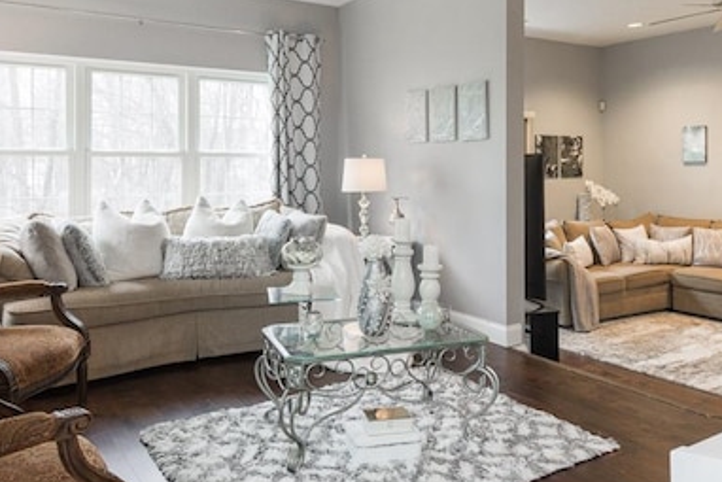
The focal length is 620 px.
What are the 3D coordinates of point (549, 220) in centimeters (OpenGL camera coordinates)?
(206, 25, -683)

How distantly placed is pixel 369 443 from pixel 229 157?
3.48m

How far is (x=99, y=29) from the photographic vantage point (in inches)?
180

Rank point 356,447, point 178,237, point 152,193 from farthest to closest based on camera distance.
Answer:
point 152,193
point 178,237
point 356,447

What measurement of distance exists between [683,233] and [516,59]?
3.27m

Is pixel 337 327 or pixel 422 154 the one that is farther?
pixel 422 154

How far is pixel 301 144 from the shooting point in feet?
18.0

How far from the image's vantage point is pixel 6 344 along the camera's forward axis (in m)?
2.53

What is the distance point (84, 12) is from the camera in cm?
448

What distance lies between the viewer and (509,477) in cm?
247

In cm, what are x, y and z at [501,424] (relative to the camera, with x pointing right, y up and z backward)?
(65, -83, -295)

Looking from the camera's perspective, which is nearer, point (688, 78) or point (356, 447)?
point (356, 447)

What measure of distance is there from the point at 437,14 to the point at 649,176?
152 inches

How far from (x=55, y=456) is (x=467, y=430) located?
70.2 inches

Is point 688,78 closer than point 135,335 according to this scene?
No

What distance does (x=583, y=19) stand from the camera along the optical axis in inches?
242

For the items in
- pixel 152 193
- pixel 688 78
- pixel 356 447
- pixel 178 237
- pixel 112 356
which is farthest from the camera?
pixel 688 78

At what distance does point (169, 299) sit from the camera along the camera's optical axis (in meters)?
3.75

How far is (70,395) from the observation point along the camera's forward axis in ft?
11.2

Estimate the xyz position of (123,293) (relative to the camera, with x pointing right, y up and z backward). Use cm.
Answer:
(-137, -30, -357)

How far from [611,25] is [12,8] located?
222 inches

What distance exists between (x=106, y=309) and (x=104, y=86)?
2120 mm

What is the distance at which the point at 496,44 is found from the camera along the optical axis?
411cm
